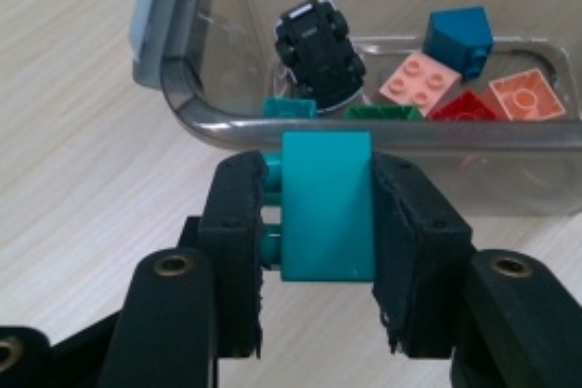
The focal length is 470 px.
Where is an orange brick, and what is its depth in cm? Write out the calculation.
Pixel: (422, 79)
Opposite edges: (400, 65), (437, 99)
Size in pixels = sqrt((437 - 400)**2 + (99 - 65)**2) = 50 px
Physical size ~ 3.0 cm
Depth = focal length * physical size / size in pixels = 470 * 3.0 / 50 = 28.2 cm
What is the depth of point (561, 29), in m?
0.31
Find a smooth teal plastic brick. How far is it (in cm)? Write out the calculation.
Pixel: (326, 241)
Opposite edges: (283, 207), (370, 207)
Size in pixels = 370 - 283 = 87 px
Physical size ~ 1.8 cm
Depth = focal length * physical size / size in pixels = 470 * 1.8 / 87 = 9.7 cm
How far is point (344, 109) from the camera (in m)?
0.30
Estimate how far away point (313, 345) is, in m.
0.25
